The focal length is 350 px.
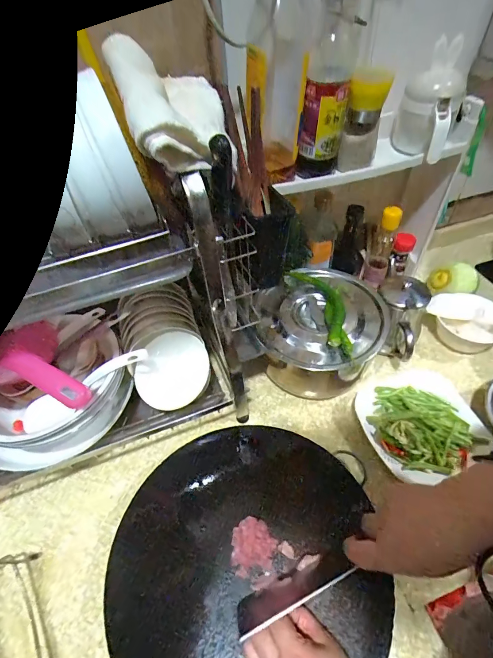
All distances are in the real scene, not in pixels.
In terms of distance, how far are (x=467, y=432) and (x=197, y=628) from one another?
45.5 centimetres

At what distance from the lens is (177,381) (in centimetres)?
57.2

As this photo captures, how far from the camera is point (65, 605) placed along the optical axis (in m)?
0.446

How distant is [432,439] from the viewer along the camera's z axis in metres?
0.519

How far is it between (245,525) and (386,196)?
59.0cm

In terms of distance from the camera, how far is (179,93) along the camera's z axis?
0.355 metres

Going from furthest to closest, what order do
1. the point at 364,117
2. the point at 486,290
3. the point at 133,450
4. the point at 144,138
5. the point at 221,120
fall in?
the point at 486,290 → the point at 133,450 → the point at 364,117 → the point at 221,120 → the point at 144,138

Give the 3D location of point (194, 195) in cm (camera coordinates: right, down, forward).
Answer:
(-5.0, -13.0, 33.7)

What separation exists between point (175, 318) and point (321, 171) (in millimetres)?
313

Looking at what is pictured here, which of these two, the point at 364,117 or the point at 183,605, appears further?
the point at 364,117

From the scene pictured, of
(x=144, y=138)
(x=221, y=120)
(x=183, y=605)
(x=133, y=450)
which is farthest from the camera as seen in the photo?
(x=133, y=450)

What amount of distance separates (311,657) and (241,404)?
0.322 m

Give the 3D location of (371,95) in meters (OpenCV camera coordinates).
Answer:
(0.153, -0.285, 0.425)

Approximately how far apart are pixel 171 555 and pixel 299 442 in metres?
0.228

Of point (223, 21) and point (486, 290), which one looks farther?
point (486, 290)

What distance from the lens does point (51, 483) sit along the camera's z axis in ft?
1.800

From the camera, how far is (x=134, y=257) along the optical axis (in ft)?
1.217

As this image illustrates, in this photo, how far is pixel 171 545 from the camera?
44.7 centimetres

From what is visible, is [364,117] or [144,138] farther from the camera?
[364,117]

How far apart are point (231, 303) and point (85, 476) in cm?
36.9

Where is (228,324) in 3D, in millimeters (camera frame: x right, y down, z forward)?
(-25, -6, 471)

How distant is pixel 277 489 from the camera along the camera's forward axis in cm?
48.8

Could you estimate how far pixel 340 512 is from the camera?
1.503ft
